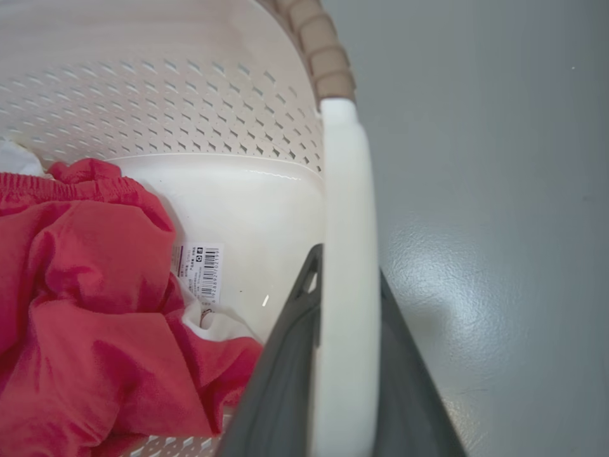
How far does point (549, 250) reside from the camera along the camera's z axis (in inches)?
6.73

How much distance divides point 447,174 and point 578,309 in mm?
107

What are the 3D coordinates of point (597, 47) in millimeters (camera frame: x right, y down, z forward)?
(185, -115, 176)

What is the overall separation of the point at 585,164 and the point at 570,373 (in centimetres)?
12.2

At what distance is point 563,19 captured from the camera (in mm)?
185

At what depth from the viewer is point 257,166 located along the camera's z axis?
0.21 meters

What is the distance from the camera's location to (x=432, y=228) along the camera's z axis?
19.2 cm

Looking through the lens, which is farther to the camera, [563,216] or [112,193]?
[112,193]

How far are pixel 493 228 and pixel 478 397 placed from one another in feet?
0.33

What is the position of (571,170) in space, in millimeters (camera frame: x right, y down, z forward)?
(160, -35, 173)

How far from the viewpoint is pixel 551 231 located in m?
0.17

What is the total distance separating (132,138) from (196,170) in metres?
0.04

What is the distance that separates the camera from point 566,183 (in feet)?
0.57

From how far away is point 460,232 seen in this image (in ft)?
0.61

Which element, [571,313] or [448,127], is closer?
[571,313]

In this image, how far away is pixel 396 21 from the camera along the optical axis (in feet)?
0.71

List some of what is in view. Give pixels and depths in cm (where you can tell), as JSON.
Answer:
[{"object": "barcode label", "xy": [200, 270], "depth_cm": 21.4}, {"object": "laundry basket", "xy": [175, 94]}, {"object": "crumpled red garment", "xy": [47, 305], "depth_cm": 15.3}]
